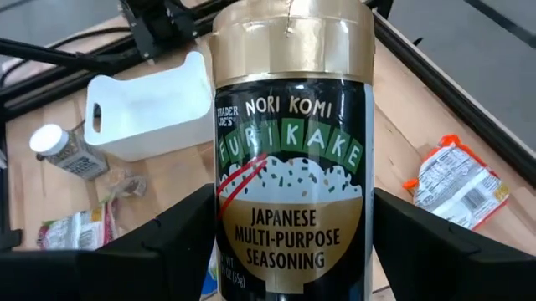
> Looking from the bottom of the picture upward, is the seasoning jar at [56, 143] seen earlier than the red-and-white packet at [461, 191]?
No
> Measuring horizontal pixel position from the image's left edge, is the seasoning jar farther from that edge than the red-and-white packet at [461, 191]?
No
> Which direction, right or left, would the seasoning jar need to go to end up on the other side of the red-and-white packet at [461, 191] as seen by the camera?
Right
